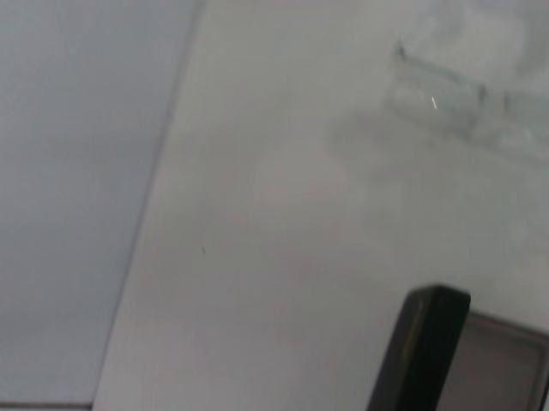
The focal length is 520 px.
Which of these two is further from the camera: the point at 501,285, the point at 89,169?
point at 89,169
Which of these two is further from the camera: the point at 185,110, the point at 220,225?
point at 185,110
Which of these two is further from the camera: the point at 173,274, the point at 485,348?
point at 173,274
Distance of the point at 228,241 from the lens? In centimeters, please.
40
